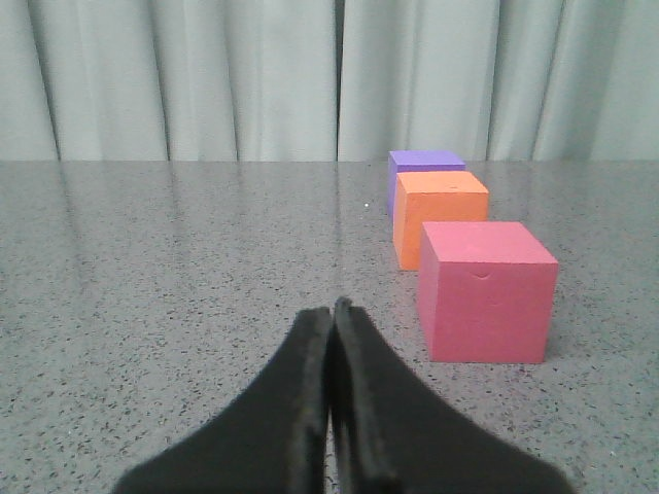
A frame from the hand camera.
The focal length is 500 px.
* **the spot at pixel (464, 341) depth:** 27.0cm
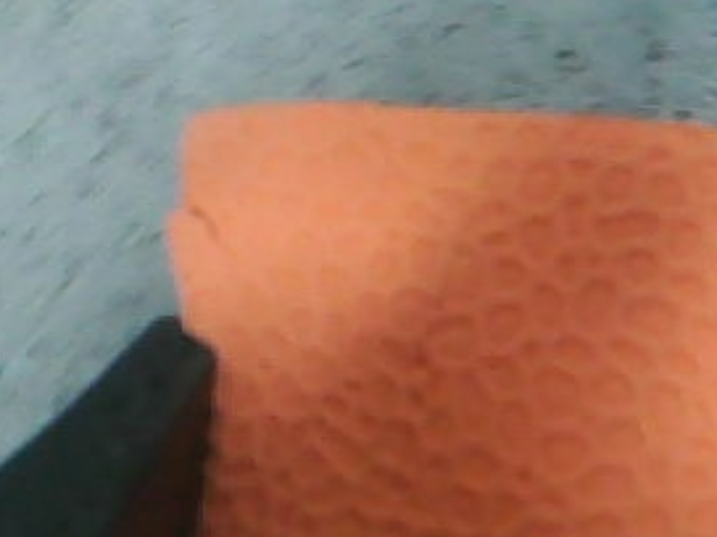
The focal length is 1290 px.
* **the spot at pixel (280, 51) depth:** 23.7cm
